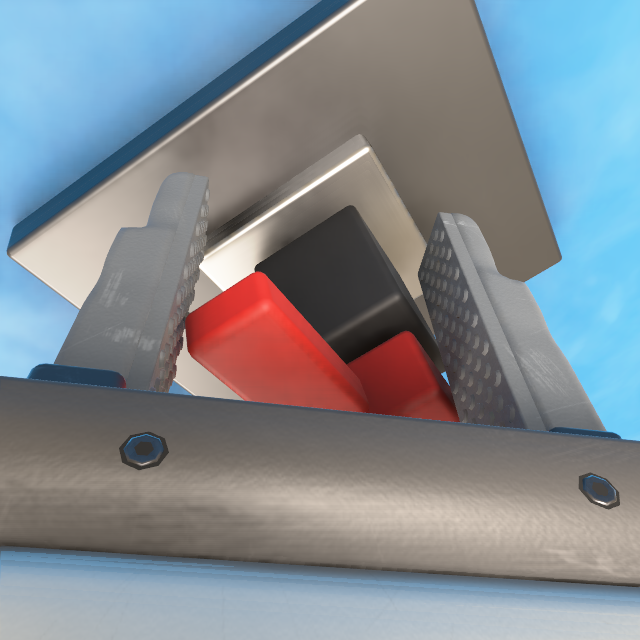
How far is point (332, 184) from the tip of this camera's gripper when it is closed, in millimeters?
16

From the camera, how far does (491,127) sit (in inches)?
6.63

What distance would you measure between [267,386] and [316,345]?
1.2 centimetres

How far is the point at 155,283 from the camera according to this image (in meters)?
0.102

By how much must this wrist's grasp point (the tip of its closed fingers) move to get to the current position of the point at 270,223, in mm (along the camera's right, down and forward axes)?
(-14, -3, 12)

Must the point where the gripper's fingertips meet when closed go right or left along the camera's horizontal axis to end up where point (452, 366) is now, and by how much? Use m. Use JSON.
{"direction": "right", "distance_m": 0.028}

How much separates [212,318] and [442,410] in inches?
2.05

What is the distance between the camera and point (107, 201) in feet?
0.511

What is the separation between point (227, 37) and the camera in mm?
150

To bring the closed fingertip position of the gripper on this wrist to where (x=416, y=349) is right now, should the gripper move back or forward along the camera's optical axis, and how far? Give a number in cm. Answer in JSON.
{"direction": "back", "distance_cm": 2.5}

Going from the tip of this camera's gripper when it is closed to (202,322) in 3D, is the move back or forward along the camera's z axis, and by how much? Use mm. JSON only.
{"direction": "back", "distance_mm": 48}

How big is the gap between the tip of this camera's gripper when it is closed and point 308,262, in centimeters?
1.2

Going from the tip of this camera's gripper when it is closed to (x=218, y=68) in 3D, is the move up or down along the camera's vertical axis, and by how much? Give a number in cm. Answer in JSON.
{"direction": "up", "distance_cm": 4.3}

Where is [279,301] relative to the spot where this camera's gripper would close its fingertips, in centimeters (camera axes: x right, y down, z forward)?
(-0.7, 2.1, -4.9)

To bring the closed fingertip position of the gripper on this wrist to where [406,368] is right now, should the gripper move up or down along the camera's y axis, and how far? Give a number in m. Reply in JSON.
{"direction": "down", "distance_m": 0.034}

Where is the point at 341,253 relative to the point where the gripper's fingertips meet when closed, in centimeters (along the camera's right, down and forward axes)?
(0.6, 0.6, 0.3)

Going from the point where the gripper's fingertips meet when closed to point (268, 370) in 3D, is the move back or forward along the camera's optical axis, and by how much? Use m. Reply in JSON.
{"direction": "back", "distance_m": 0.044}

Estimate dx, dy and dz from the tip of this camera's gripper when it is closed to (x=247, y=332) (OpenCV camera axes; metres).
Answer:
(-0.012, 0.026, -0.051)

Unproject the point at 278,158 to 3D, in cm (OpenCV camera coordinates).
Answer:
(-1.1, -4.4, 15.9)

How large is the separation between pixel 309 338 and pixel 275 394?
0.53 inches
